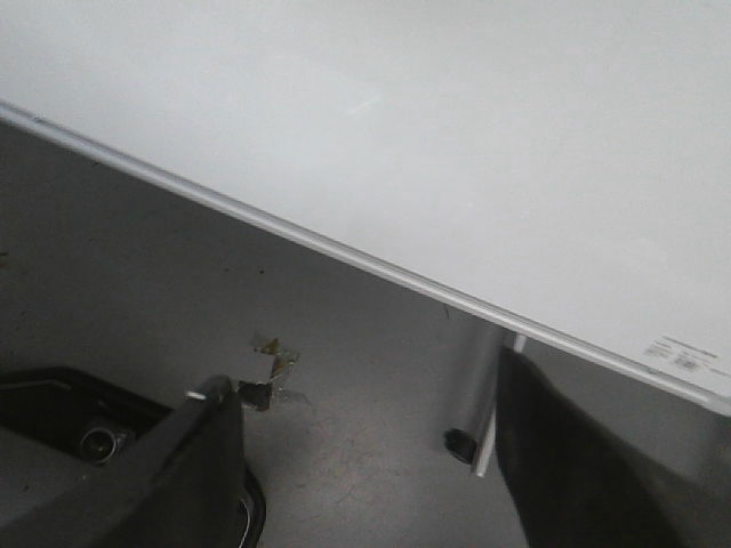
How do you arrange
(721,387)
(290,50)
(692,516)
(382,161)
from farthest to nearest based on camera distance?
(721,387) > (382,161) > (290,50) > (692,516)

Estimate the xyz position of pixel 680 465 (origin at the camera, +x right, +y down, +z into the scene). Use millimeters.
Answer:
(642, 413, 1146)

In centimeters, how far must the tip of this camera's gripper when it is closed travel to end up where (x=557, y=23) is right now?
25.4

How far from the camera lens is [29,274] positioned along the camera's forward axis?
41.36 inches

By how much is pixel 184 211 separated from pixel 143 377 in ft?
1.06

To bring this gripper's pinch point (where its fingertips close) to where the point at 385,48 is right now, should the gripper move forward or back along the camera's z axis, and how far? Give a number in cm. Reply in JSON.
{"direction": "forward", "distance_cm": 20.8}

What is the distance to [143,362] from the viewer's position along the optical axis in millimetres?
1048

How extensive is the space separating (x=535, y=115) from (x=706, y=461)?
1136 millimetres

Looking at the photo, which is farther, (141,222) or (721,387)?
(141,222)

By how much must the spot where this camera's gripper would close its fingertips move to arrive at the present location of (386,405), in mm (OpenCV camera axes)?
(45, 251, 981)

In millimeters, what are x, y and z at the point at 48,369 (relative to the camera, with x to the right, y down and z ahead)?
(-554, 192, 1004)

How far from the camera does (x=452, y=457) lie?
109.6cm

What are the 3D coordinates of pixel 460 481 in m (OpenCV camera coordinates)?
(0.191, 0.425, 1.091)

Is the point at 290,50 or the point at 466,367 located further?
the point at 466,367

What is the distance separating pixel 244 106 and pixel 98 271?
821mm

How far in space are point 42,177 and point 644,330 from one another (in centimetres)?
108.2

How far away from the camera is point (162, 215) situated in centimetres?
110.9

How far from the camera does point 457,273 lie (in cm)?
43.1

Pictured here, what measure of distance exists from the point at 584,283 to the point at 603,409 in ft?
2.81

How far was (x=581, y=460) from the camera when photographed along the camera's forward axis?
0.08m

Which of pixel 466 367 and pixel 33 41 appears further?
pixel 466 367

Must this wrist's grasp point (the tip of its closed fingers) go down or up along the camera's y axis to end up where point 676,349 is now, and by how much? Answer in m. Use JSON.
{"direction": "down", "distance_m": 0.035}

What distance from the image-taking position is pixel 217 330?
108.0 cm

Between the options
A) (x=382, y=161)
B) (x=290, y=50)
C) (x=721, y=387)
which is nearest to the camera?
(x=290, y=50)

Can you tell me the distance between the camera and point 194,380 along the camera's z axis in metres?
1.05

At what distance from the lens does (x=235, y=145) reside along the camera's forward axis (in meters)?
0.40

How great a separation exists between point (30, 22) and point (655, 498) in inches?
17.15
